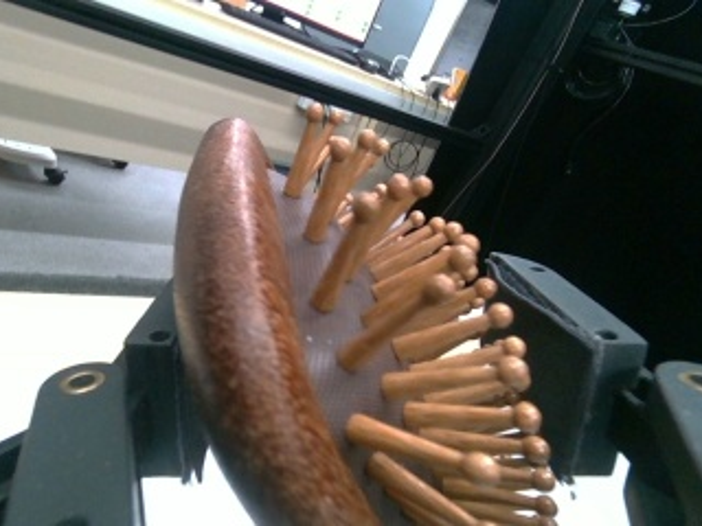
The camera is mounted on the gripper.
Distance between the spot at pixel 685,66 and the spot at pixel 213,112 please
Measure in m. Leave out the unit.
Answer:
1.10
Distance between the spot at pixel 569,40 and the spot at pixel 187,104 please
Measure in m. Leave out the unit.
Answer:
0.97
Distance between the spot at pixel 3,250 and the spot at pixel 64,255 please
Measure in m. Leave out the unit.
Answer:
0.15
